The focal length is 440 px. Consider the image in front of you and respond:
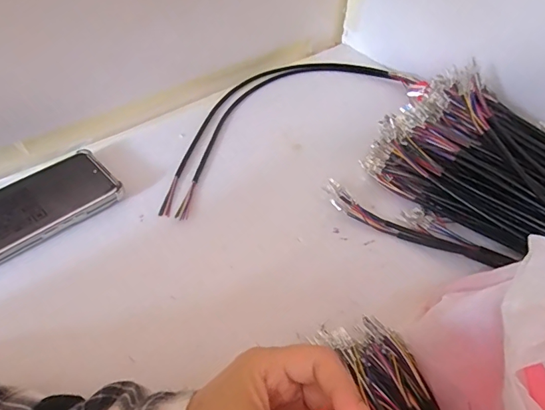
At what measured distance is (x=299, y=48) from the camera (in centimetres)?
58.3

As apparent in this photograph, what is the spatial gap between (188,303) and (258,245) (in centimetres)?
8.2

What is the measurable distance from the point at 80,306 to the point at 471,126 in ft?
1.35

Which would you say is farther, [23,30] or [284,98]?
[284,98]

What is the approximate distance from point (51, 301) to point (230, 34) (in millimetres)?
330

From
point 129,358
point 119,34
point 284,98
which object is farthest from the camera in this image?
point 284,98

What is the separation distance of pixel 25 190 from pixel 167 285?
16.9 cm

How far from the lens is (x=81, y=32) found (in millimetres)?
371

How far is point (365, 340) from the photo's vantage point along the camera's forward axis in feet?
1.09

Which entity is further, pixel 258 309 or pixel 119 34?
pixel 119 34

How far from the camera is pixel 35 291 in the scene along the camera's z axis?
1.144 feet

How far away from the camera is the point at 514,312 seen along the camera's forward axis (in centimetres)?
24.0

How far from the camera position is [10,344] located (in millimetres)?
319

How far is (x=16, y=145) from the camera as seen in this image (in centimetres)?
42.4

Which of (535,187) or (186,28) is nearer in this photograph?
(535,187)

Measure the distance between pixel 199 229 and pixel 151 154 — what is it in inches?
4.27

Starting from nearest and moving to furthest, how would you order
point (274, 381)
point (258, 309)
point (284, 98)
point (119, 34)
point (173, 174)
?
point (274, 381), point (258, 309), point (119, 34), point (173, 174), point (284, 98)

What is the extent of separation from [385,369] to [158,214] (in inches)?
9.33

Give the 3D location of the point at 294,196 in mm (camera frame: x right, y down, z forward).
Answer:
(22, -8, 438)

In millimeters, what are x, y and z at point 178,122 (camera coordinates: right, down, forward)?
(-106, -94, 496)

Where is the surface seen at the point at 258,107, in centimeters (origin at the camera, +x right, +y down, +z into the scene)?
(-1.7, -11.7, 52.6)

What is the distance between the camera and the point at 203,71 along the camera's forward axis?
0.51 meters

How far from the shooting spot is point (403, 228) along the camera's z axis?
1.381 ft
